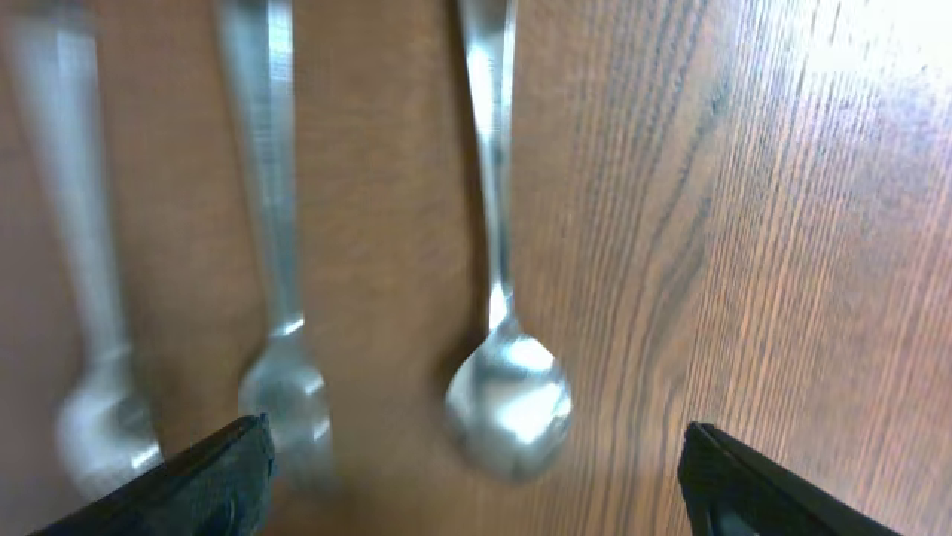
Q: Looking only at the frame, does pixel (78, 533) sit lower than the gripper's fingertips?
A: yes
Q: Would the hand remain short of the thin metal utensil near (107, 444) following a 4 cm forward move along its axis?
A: yes
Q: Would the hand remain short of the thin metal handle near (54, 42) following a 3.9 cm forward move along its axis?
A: yes
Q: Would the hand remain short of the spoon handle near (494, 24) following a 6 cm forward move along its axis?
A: yes
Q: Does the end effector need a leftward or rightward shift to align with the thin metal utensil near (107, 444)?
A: left
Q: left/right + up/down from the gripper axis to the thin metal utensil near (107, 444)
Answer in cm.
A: 13.4 cm to the left, 6.2 cm down
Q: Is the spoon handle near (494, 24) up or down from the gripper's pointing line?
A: up
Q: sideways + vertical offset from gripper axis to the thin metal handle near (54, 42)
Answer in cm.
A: 13.2 cm to the left, 7.3 cm up
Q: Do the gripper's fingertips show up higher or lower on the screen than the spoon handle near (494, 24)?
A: lower
